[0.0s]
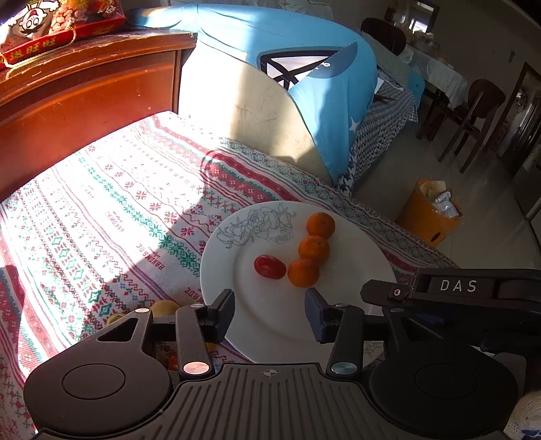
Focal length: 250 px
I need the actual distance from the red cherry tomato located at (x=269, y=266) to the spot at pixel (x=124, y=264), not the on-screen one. 14.0 cm
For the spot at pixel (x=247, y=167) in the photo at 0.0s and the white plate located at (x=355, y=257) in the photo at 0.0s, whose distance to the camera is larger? the spot at pixel (x=247, y=167) in the photo at 0.0s
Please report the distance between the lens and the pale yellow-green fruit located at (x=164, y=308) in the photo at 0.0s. 17.7 cm
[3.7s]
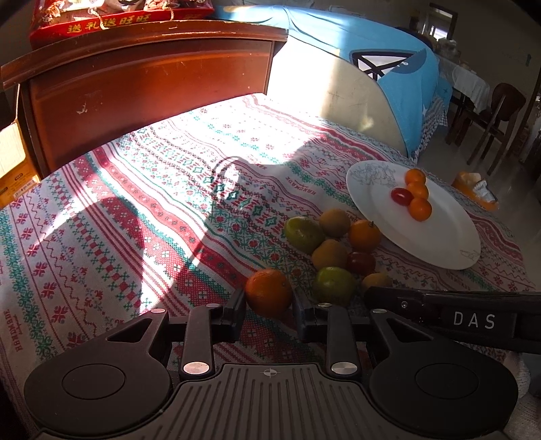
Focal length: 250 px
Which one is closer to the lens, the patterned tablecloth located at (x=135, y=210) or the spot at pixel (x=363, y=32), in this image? the patterned tablecloth located at (x=135, y=210)
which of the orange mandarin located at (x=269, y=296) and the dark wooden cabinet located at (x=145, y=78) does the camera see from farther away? the dark wooden cabinet
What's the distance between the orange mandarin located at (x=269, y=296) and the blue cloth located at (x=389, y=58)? 42.4 cm
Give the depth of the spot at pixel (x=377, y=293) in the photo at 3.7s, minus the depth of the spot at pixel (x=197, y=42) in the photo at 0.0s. -17.2 cm
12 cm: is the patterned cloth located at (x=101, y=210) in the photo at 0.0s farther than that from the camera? yep
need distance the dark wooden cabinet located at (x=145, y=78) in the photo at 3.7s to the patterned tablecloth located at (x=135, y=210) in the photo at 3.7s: 19.6 cm
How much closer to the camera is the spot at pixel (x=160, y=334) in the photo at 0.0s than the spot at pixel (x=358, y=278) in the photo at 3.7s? 11.1 cm
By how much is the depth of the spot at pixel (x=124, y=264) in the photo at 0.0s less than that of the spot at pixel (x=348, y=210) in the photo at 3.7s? 5.4 cm
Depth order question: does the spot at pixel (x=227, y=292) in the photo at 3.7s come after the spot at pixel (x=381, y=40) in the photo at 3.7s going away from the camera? nope
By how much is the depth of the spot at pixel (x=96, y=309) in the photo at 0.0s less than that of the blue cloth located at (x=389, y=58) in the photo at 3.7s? 13.8 cm
